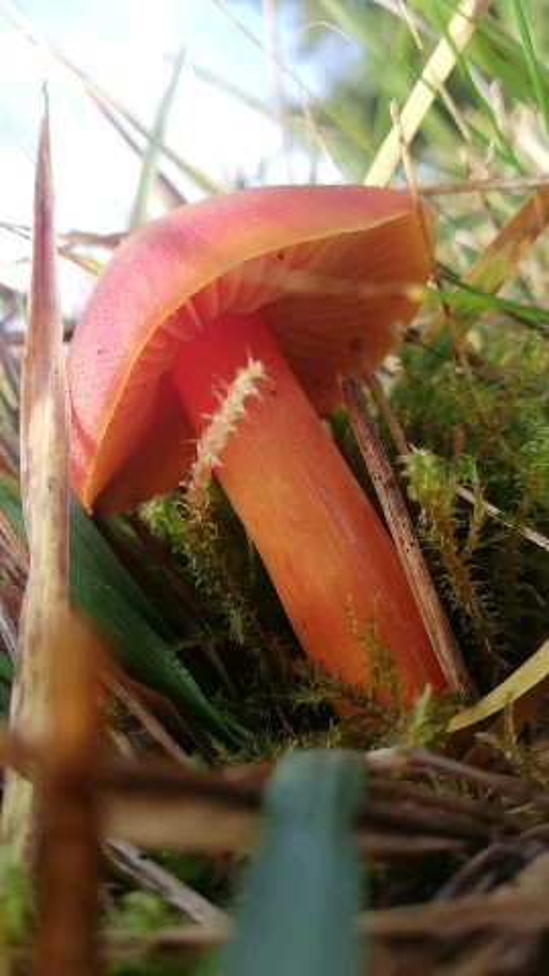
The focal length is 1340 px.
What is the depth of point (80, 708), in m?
0.09
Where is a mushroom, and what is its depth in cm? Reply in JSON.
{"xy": [279, 442], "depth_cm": 16.2}
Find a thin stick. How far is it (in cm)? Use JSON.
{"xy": [403, 535], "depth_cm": 15.8}
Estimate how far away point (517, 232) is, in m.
0.18
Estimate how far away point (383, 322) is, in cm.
18.4
